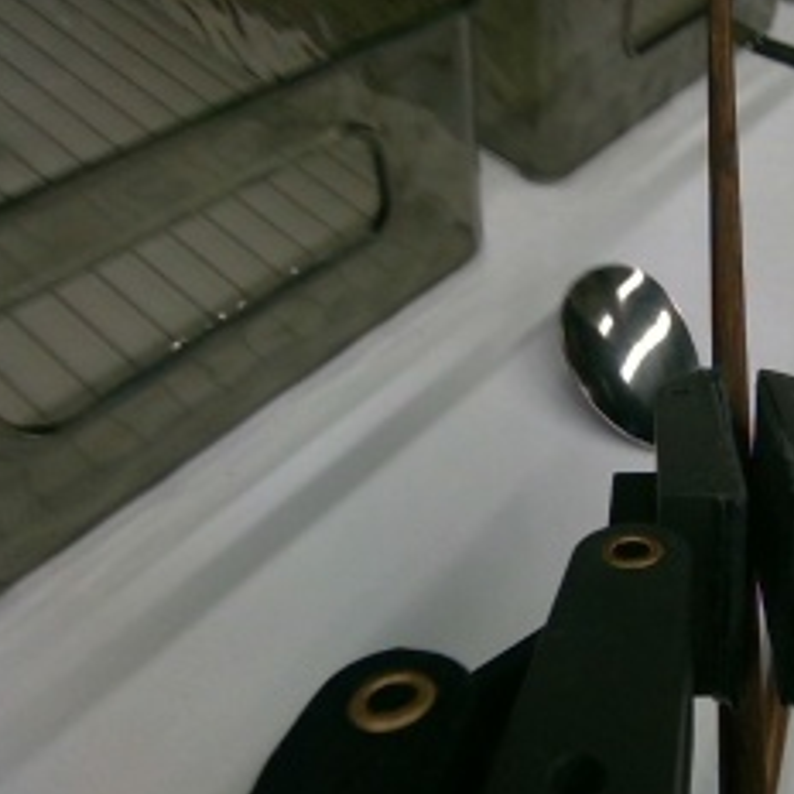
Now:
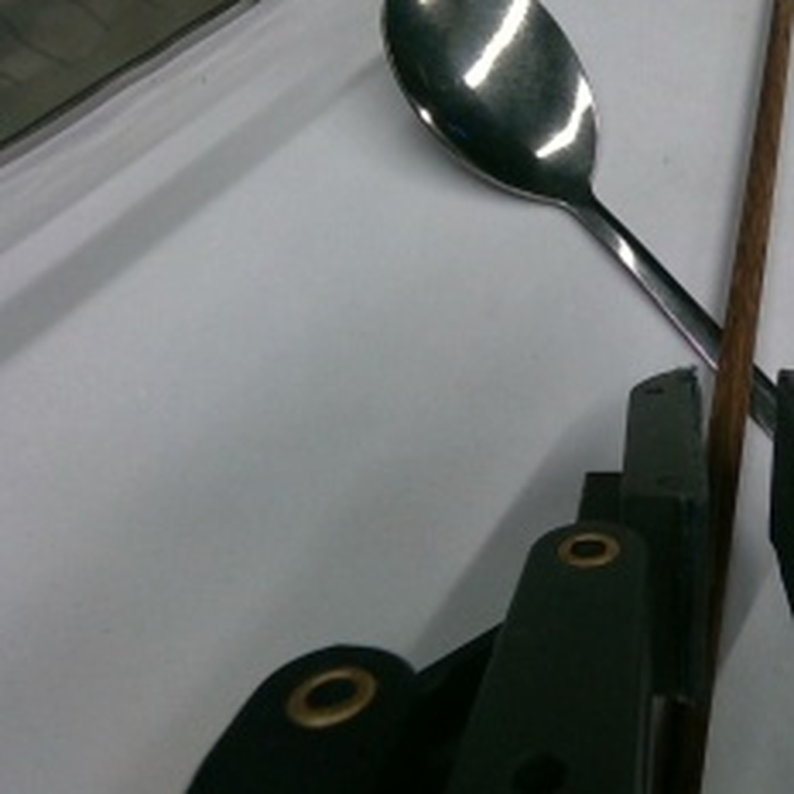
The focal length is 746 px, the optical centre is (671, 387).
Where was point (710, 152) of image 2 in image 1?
hidden
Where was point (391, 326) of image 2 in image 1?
[544, 546]
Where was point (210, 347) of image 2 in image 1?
[417, 551]
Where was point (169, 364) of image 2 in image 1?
[388, 562]
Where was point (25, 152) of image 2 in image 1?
[298, 385]
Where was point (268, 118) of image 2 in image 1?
[463, 367]
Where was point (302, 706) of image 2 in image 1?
on the gripper
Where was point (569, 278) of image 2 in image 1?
hidden
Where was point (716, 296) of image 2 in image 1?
hidden
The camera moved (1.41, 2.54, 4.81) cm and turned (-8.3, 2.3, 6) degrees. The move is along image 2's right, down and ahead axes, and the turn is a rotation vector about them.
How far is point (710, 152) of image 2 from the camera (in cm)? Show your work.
Same point in image 1: hidden, so can't triangulate
Depth by eye ≈ 15.6 cm
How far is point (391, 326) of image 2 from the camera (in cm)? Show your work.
Same point in image 1: (544, 546)
Lens distortion: small
Without the rotation = (544, 546) rotated by (8.3, -2.3, -6) degrees = (528, 450)
Disparity in x = 528 − 391 = 137 px
Pixels from centre = 528 − 671 = -143 px
Depth = (focal length × move right − pixels from centre × move ahead) / disparity = (746 × 1.41 − (-143) × 4.81) / 137 = (1051.86 − (-687.83)) / 137 = 1739.69 / 137 = 12.7 cm
